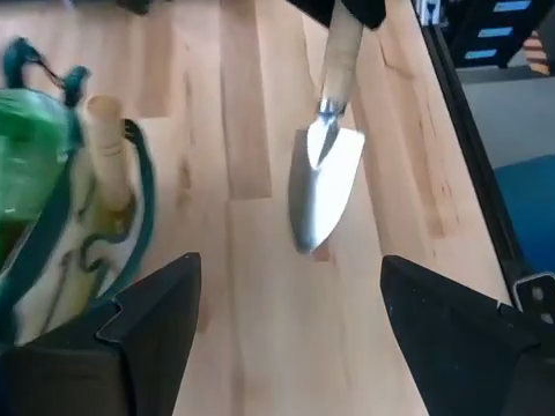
Would going 23 cm forward leave the gripper's fingertips short of the trowel located at (326, 173)?
nope
Which way must the gardening bag located at (94, 244) move to reach the trowel located at (326, 173), left or right?
right
Image question: is the trowel located at (326, 173) up or down from the gardening bag located at (94, 244)?
up
